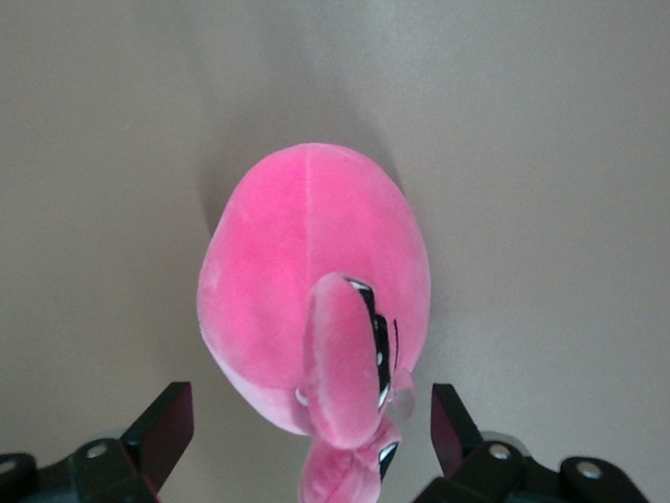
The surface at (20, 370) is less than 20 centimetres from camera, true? no
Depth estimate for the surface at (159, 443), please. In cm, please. 12.5 centimetres
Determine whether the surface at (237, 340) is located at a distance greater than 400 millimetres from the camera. no
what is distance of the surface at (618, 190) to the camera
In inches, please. 11.1 inches
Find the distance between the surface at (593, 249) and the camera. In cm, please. 29.5 centimetres
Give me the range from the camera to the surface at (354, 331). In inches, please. 5.8 inches
